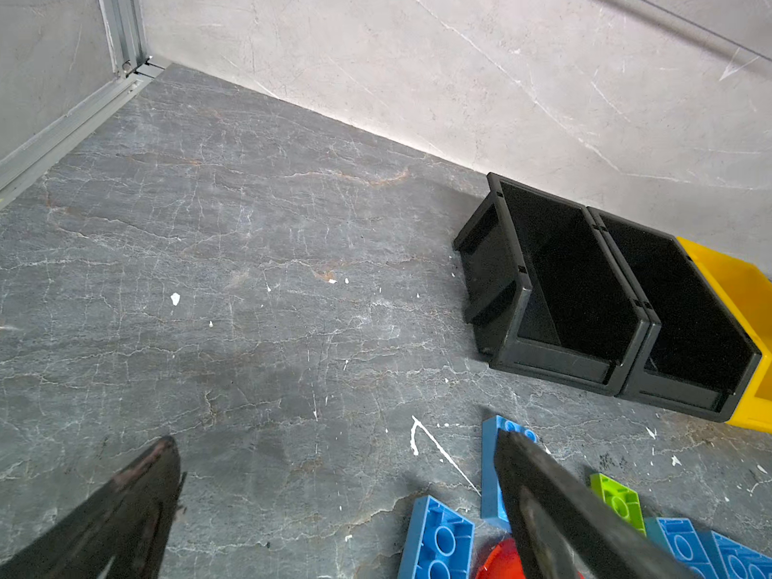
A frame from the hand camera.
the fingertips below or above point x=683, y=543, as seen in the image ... above
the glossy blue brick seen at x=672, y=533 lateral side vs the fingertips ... right
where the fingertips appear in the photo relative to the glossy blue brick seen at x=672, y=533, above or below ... above
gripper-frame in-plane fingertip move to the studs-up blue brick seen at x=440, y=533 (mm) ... right: 61 and down: 132
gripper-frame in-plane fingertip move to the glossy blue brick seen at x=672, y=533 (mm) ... right: 235 and down: 169
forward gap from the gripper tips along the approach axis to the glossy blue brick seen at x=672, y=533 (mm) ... 64
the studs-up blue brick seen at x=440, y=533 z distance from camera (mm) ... 196
